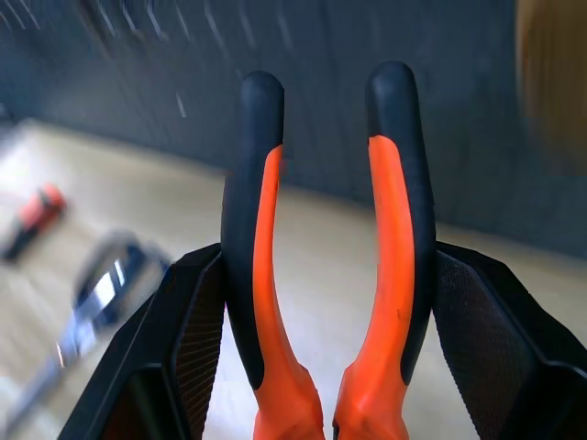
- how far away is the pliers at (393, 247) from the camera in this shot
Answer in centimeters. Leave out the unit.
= 8.6
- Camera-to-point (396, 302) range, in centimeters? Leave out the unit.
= 8.3
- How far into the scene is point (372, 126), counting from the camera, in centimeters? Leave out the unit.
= 9.8
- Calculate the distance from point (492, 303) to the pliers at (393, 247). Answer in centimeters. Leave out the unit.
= 2.5
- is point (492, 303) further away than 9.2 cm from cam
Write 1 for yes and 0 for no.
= 0
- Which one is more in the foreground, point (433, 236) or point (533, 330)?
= point (533, 330)
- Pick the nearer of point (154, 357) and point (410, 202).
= point (154, 357)
